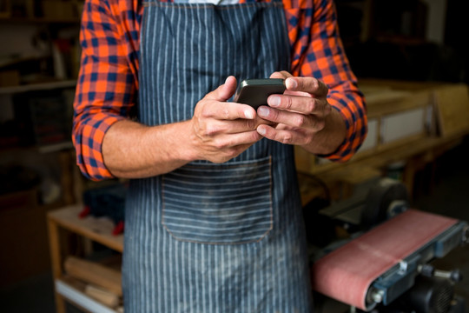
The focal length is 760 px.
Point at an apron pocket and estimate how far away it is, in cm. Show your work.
Pixel: (219, 202)
Edge pixels: (162, 208), (271, 196)
Apparent size = √((271 − 162)² + (208 − 196)²) = 110 px
Real size ≈ 19.5 cm
Depth = focal length × real size / apparent size = 760 × 19.5 / 110 = 134.7 cm
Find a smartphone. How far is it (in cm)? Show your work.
Pixel: (258, 90)
Edge pixels: (234, 97), (284, 83)
Apparent size = √((284 − 234)² + (97 − 83)²) = 52 px
Real size ≈ 7.2 cm
Depth = focal length × real size / apparent size = 760 × 7.2 / 52 = 105.2 cm
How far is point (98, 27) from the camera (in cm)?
135.3
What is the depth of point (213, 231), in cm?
134.1
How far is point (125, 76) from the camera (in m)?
1.378
